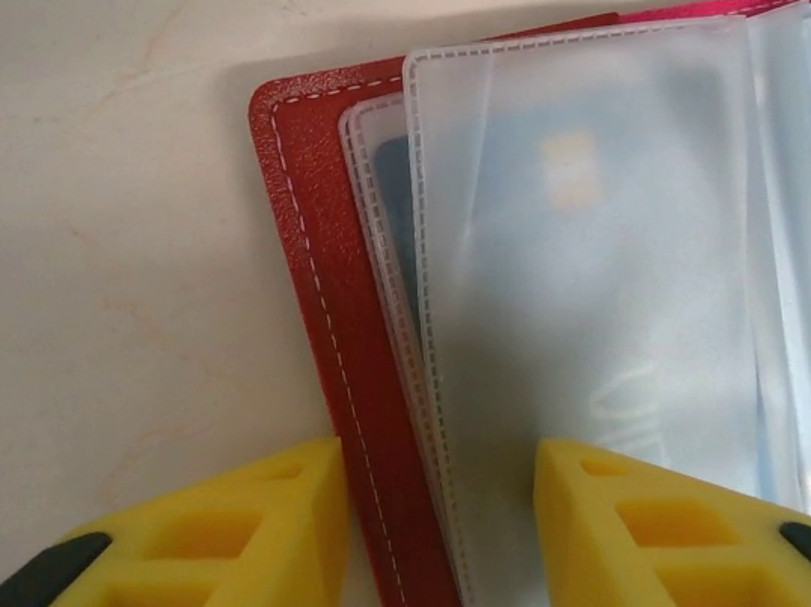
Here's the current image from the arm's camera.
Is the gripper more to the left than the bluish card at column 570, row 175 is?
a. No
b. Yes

b. Yes

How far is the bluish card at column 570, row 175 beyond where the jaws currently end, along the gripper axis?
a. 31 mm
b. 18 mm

b. 18 mm

